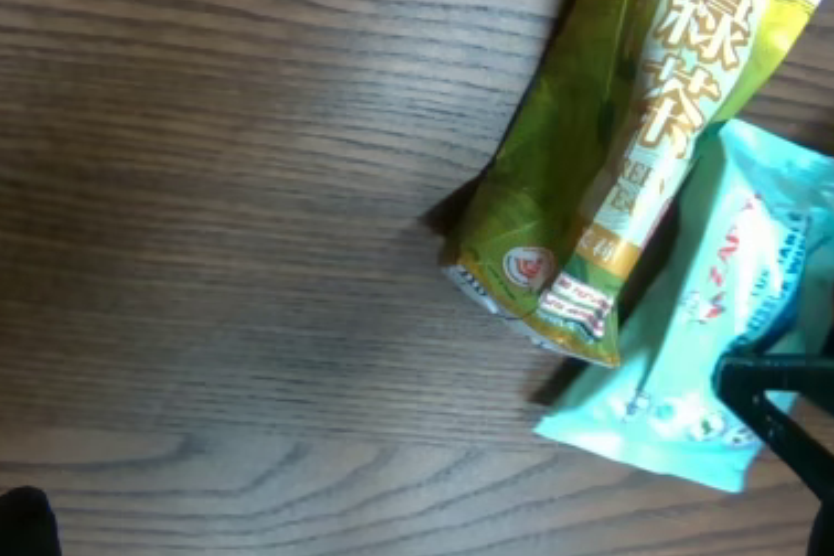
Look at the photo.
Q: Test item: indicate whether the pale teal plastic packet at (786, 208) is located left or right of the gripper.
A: From what I can see, right.
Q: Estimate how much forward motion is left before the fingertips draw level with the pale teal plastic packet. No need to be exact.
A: Roughly 131 mm.
